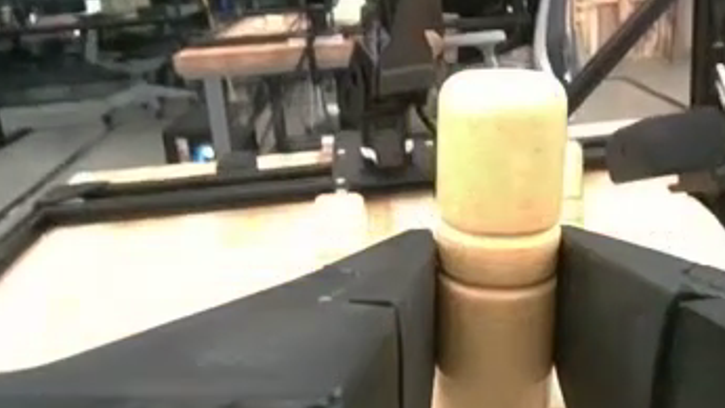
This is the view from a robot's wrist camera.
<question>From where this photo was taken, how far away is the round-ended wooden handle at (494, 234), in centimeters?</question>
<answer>9.5 cm</answer>
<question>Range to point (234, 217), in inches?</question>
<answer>29.3 in</answer>
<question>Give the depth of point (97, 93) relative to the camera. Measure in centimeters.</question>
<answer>451.6 cm</answer>
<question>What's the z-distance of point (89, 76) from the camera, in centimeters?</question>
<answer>448.3 cm</answer>
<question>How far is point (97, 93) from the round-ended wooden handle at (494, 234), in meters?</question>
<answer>4.802 m</answer>
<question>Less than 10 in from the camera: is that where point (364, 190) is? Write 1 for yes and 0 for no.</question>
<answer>0</answer>
